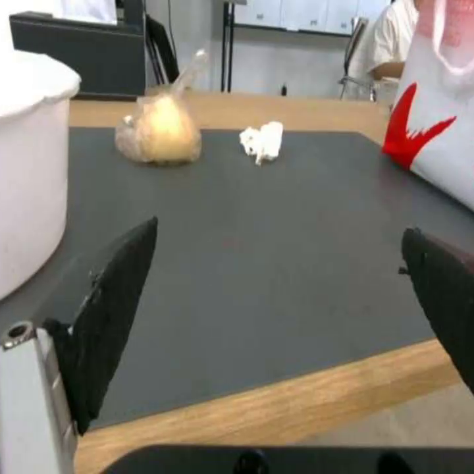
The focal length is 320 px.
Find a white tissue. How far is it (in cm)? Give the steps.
Position in the image: (261, 143)
Opposite edges: (244, 148), (281, 139)
Apparent size = √((281 − 244)² + (148 − 139)²) = 38 px
Physical size ≈ 5.3 cm
Depth = focal length × physical size / apparent size = 320 × 5.3 / 38 = 44.6 cm
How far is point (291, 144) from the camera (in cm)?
51.3
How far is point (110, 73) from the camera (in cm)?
55.6
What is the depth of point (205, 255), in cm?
26.5
